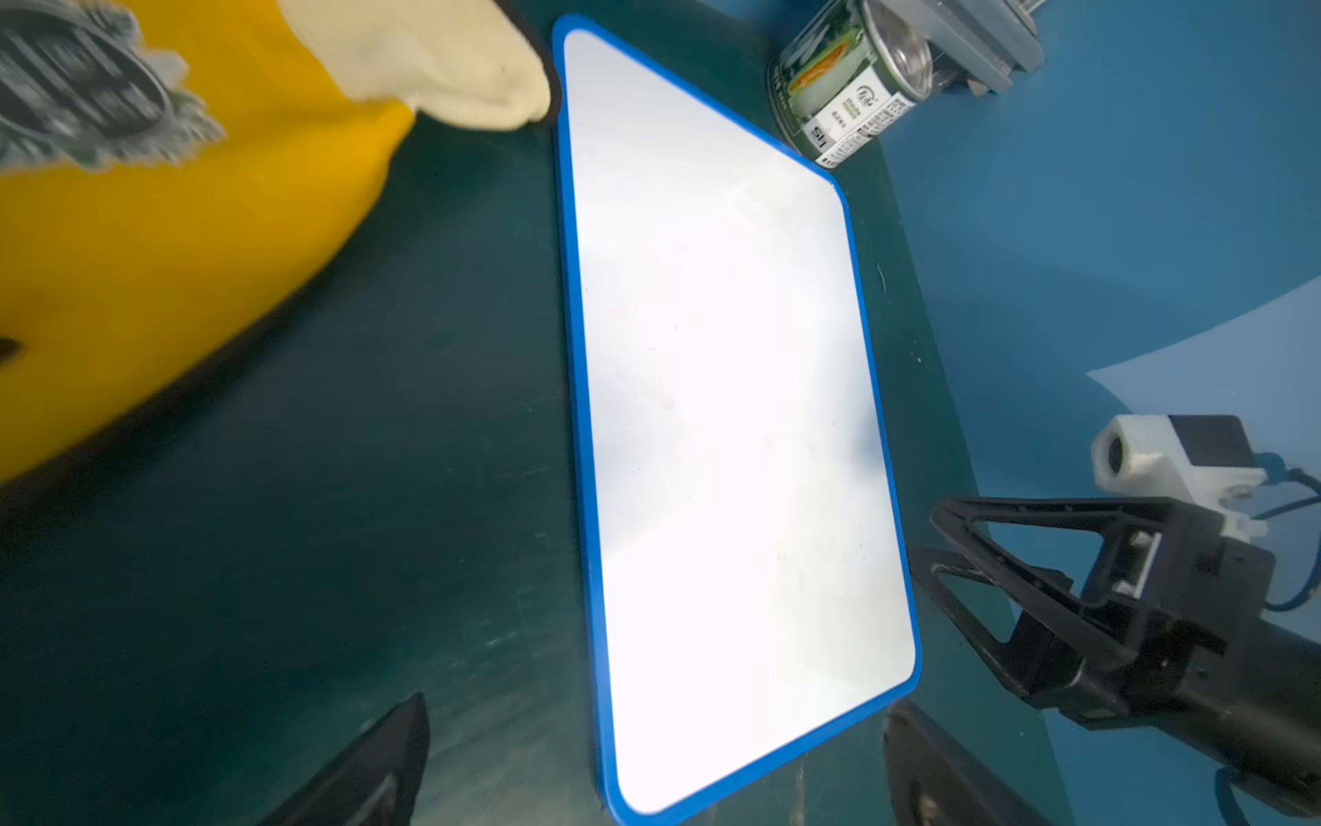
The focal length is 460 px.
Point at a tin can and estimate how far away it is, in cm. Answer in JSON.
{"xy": [850, 76], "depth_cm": 25.1}
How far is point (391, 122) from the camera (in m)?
0.123
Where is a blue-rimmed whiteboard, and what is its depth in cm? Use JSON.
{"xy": [750, 592], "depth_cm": 19.6}
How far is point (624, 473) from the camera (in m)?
0.170
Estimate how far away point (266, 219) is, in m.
0.107
